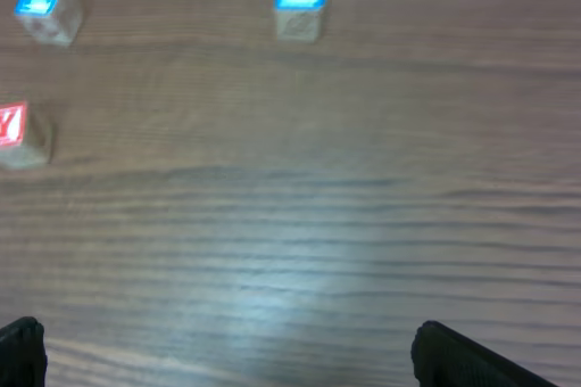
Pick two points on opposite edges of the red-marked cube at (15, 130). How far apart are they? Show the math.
Physical span ~ 4.3 cm
Endpoints: (15, 104), (15, 167)
Apparent span = 167 - 104 = 63 px
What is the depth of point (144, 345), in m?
0.208
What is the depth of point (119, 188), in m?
0.242
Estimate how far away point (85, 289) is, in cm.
22.3
